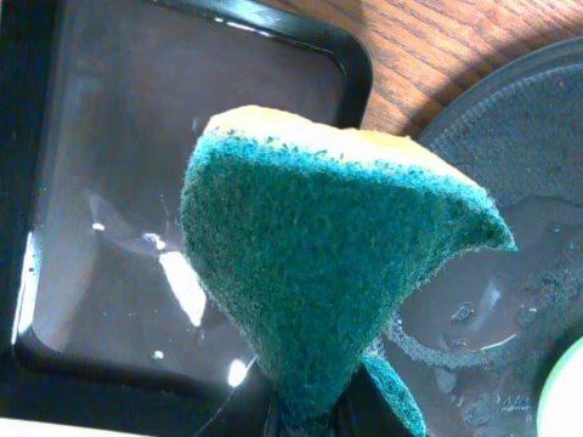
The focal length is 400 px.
Depth-wise, of the sponge located at x=328, y=255 and pixel x=11, y=199, the nearer is the sponge located at x=328, y=255.
Measured from the camera, pixel x=230, y=28 is 24.0 cm away.
Measured from the camera, pixel x=477, y=88 is 24.7 cm away.
The range from the camera to pixel x=392, y=100 is 26.1 cm.
